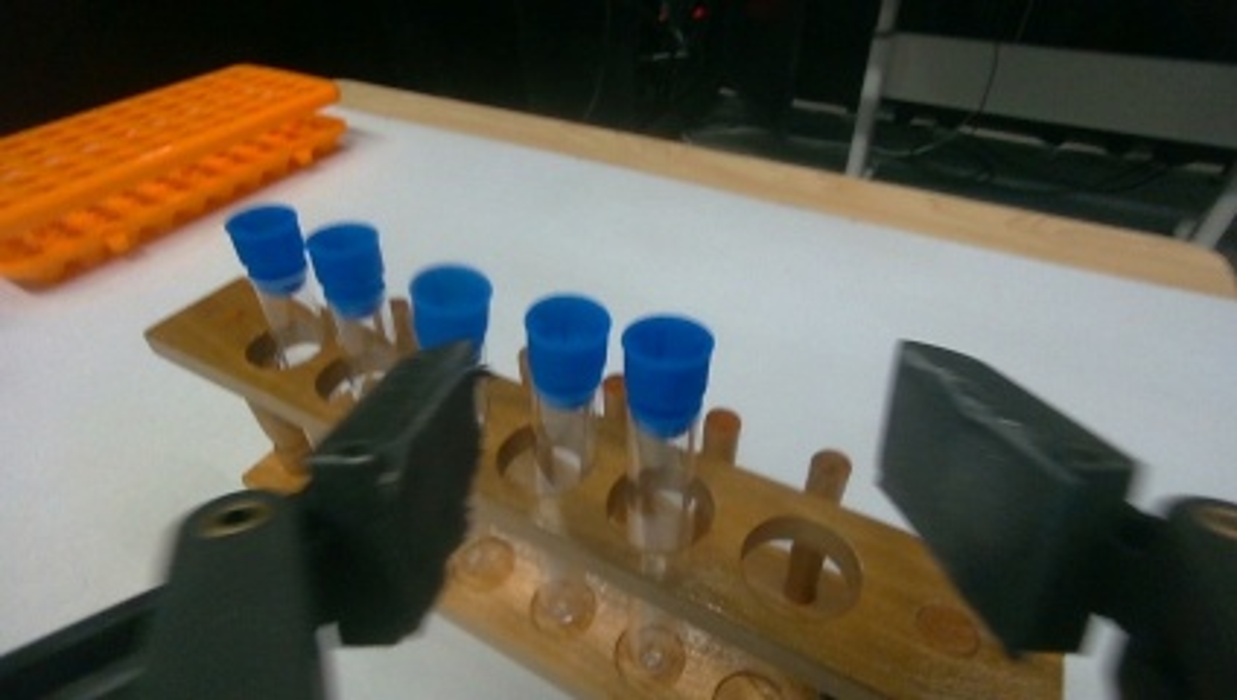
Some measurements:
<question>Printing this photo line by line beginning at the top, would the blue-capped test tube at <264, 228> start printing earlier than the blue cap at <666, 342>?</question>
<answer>yes</answer>
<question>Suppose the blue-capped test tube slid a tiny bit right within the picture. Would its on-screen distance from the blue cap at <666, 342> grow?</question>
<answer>no</answer>
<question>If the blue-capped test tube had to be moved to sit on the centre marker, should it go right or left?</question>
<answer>right</answer>
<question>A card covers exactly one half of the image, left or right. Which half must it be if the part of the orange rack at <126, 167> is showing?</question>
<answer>right</answer>
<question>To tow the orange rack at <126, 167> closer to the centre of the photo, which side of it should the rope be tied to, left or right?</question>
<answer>right</answer>
